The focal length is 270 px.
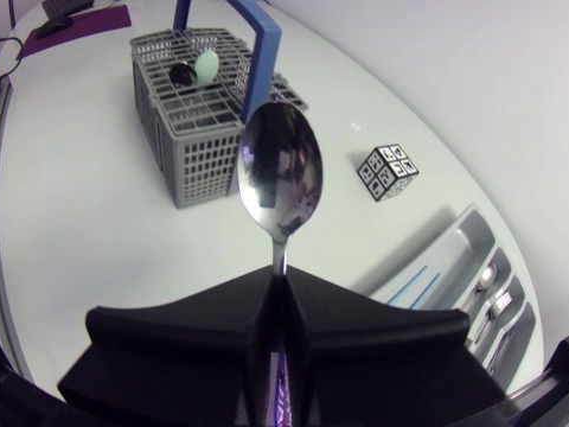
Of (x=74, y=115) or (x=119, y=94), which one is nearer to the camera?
(x=74, y=115)

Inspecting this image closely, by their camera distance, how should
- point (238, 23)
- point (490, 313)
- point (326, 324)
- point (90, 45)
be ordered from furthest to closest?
point (238, 23), point (90, 45), point (490, 313), point (326, 324)

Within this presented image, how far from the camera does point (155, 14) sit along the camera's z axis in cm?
56.0

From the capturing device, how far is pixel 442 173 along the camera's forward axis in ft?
1.677

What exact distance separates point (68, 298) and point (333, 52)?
823mm

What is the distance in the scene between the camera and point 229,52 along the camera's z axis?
0.299 m

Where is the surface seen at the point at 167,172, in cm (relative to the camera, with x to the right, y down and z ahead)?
(-12.8, -4.4, 27.4)

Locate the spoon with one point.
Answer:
[279,160]

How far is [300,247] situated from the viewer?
1.051 feet

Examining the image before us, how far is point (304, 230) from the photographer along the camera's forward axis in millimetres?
332

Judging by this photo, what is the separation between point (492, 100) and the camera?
45.0cm

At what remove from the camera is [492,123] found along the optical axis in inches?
18.72

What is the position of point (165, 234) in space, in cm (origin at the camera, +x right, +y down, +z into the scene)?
(-13.1, 2.4, 27.7)

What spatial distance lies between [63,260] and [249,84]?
0.876 ft

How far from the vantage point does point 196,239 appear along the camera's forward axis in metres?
0.287

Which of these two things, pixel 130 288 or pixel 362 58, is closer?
pixel 130 288

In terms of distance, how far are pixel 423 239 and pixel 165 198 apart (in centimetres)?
38.0

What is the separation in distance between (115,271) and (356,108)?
52.5cm
